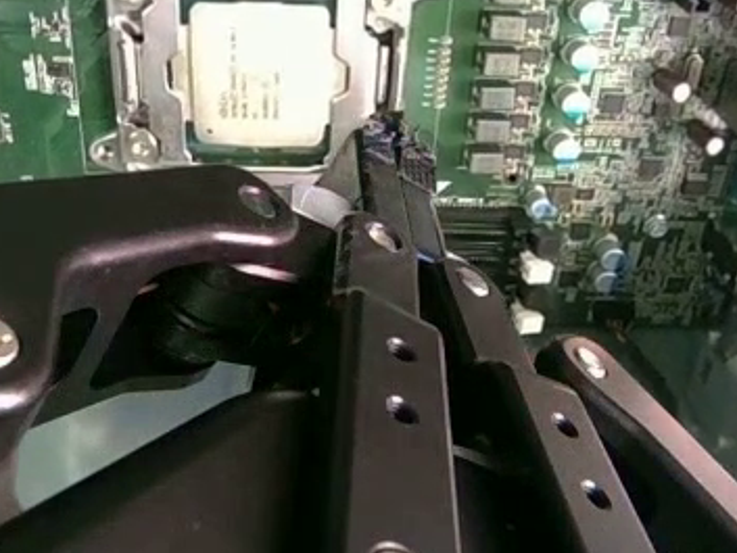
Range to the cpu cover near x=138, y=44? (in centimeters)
The camera is separated from the cpu cover near x=138, y=44 by 22.3 cm.
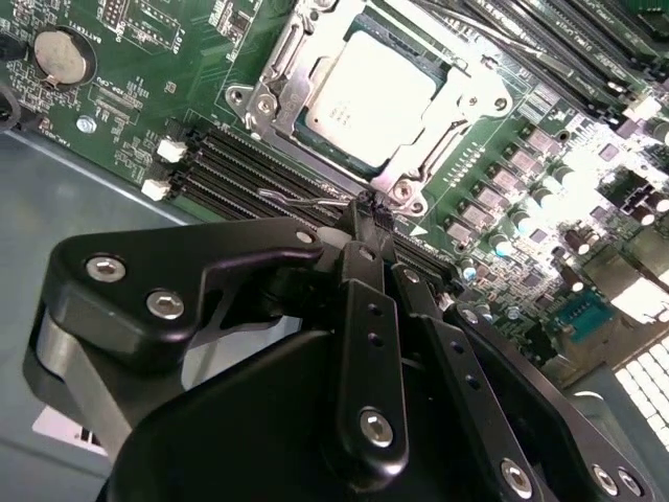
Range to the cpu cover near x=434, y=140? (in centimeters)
The camera is separated from the cpu cover near x=434, y=140 by 17.3 cm.
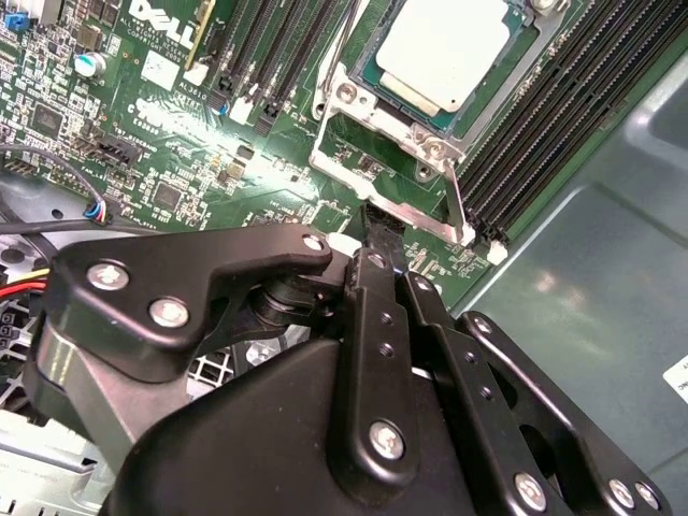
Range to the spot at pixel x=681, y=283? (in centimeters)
The camera is separated from the spot at pixel x=681, y=283 by 13.8 cm.
